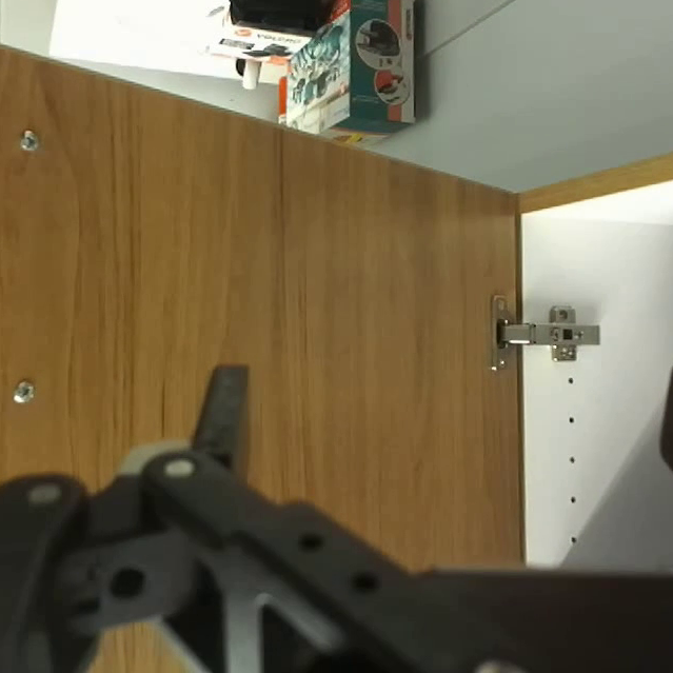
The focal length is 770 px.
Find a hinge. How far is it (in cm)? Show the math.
Position in the image: (557, 334)
Edge pixels: (491, 333), (599, 333)
Size in the image = 599 − 491 = 108 px
Actual size ≈ 7.6 cm
Depth = focal length × actual size ÷ size in the image = 770 × 7.6 ÷ 108 = 54.2 cm
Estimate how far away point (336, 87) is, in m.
1.346
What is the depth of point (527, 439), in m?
0.579
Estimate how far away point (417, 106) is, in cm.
141.0
